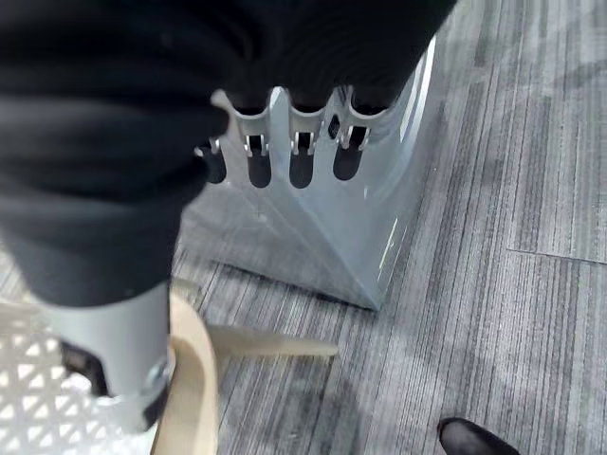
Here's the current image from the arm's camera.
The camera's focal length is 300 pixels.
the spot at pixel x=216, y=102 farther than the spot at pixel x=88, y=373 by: 7.7 cm
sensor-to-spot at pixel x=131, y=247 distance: 5.7 cm
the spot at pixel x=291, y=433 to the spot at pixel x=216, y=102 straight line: 59.9 cm
